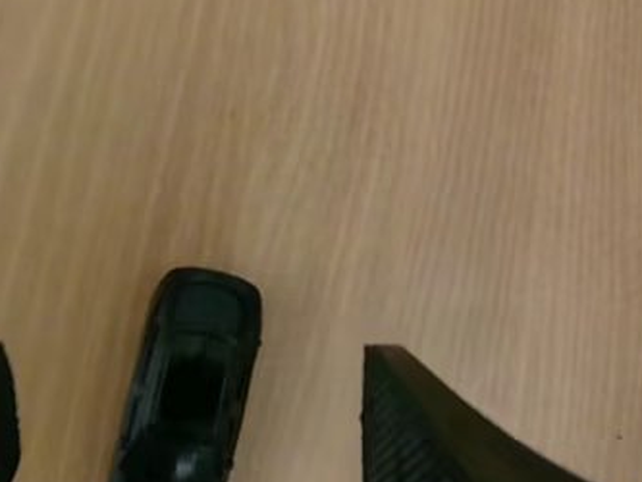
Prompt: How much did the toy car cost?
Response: I can't tell its price from a photo.

Prompt: Can you estimate how far the car at (182, 411) is from the surface at (400, 197)?
Response: 8.5cm

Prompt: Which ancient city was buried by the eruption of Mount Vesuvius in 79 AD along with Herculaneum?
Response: Pompeii was buried by that eruption along with Herculaneum.

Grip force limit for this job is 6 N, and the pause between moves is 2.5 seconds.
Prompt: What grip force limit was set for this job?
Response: 6 N

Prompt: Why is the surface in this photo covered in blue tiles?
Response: It isn't; it's light brown with a wood grain.

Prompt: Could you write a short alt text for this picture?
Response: A dark toy car sits on a light wood-grain surface, with dark gripper parts at the edge of the view.

